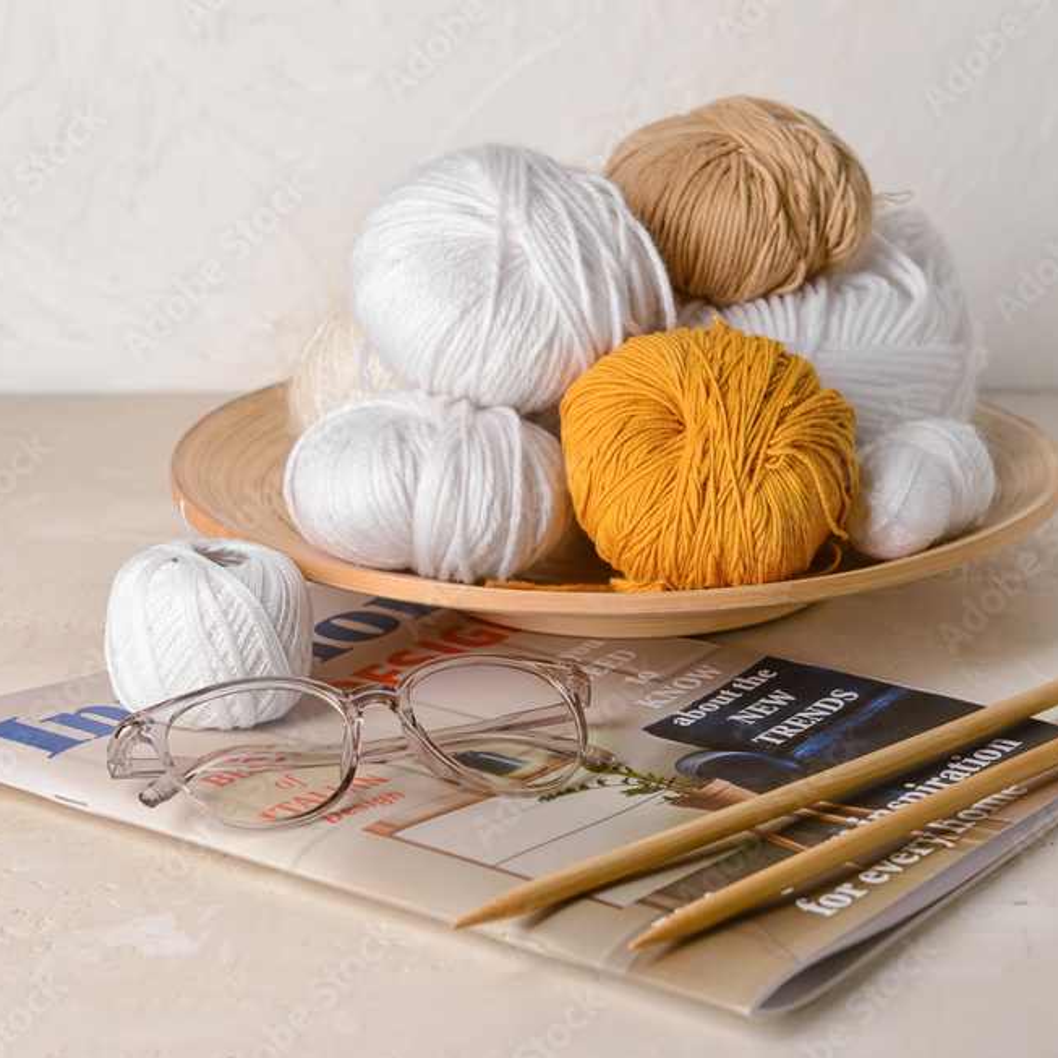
Comparing the wooden plate near <256, 509> with the eyeglasses near <341, 738>, the nearer to the camera is the eyeglasses.
Comparing the magazine near <661, 780> with the spot at pixel <673, 632>, the nearer to the camera is the magazine near <661, 780>.
The depth of the spot at pixel <851, 896> is 0.571 m.
The distance between the lens and the bamboo knitting needle near <875, 762> is 0.612 m.
The camera sees the spot at pixel <966, 831> at a depth of 0.602 m.
From the viewpoint of this photo, the spot at pixel <182, 567> is 0.652 m away.
